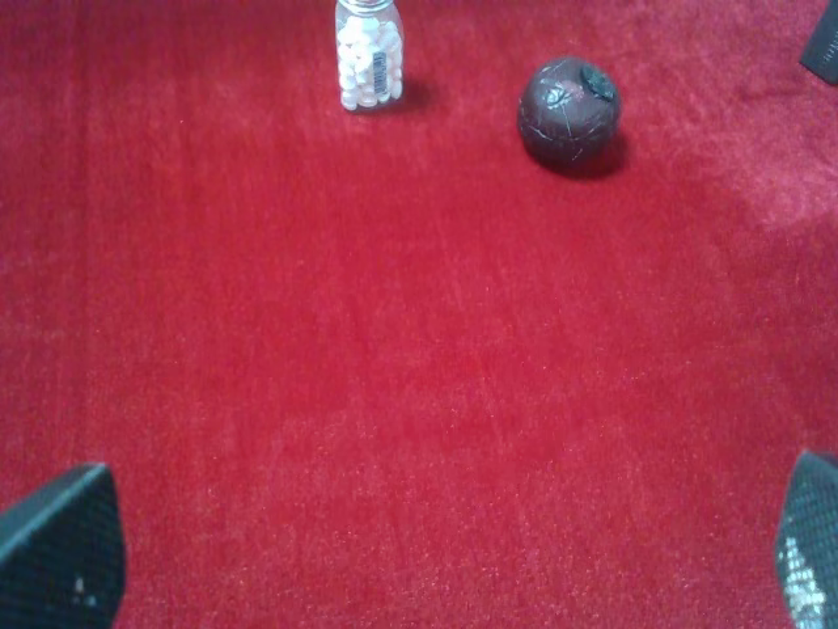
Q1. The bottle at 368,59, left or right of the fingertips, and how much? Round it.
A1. left: 3 cm

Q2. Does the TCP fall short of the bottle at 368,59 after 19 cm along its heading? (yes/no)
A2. yes

